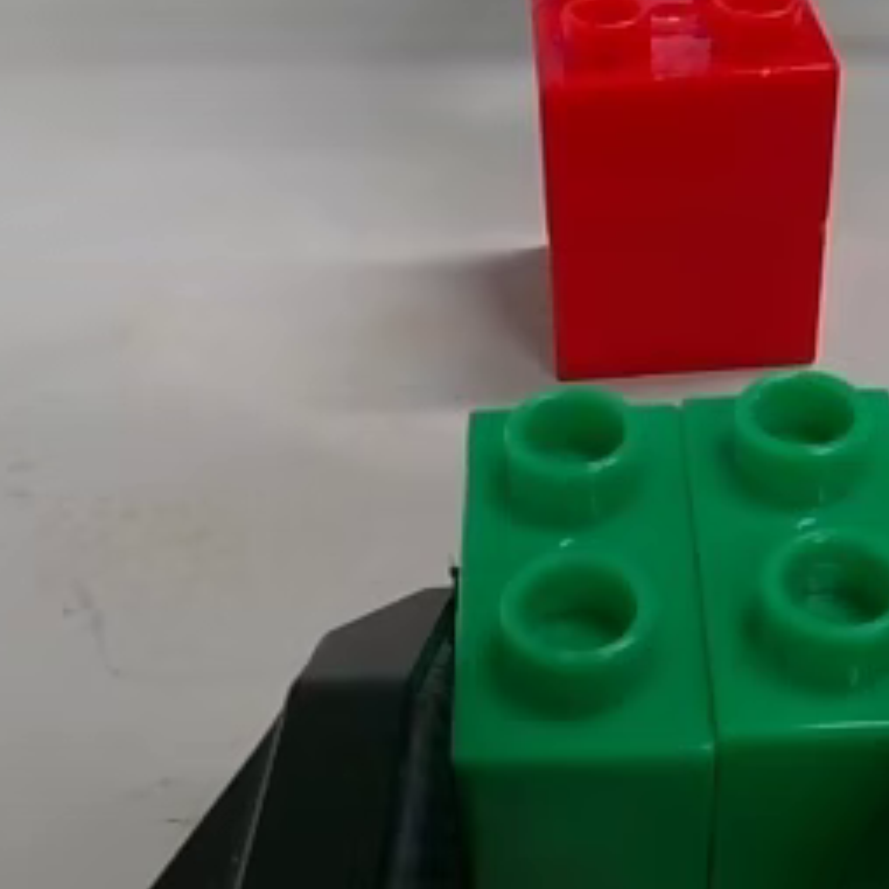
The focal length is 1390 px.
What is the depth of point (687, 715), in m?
0.080
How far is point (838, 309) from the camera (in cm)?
17.3
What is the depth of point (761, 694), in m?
0.080
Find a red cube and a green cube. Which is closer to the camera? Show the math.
Red cube: pixel (680, 152), depth ≈ 14.4 cm
Green cube: pixel (729, 698), depth ≈ 8.0 cm
Comparison: 8.0 < 14.4
Closer to the camera: green cube
